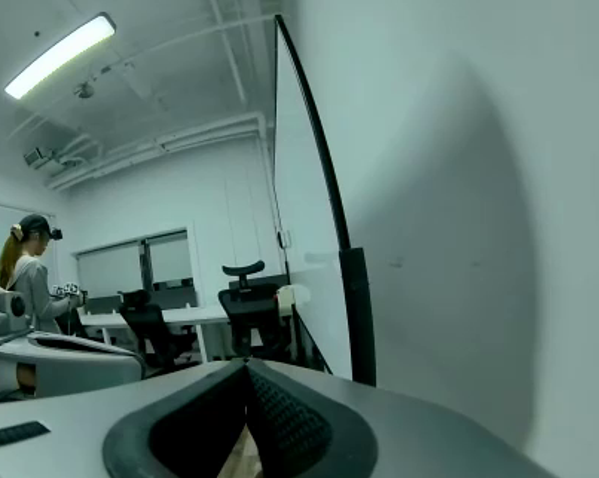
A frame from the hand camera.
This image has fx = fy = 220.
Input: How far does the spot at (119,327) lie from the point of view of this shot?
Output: I'd estimate 184.1 centimeters.
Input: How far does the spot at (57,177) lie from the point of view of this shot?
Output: I'd estimate 221.6 centimeters.
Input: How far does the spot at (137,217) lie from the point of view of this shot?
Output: I'd estimate 265.5 centimeters.
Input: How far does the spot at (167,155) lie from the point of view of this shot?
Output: I'd estimate 273.7 centimeters.
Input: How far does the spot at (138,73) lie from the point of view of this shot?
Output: I'd estimate 190.9 centimeters.
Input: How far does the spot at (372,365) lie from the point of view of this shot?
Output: I'd estimate 33.0 centimeters.
